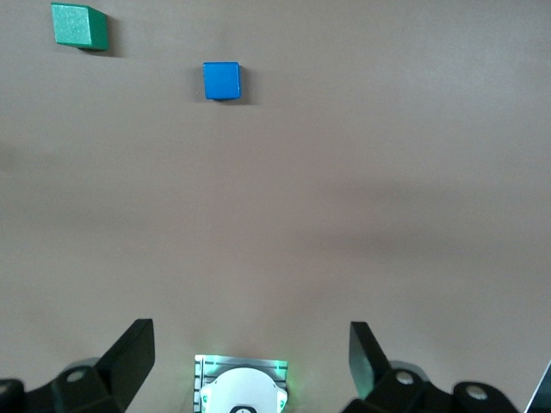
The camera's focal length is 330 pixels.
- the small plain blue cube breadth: 2 inches.
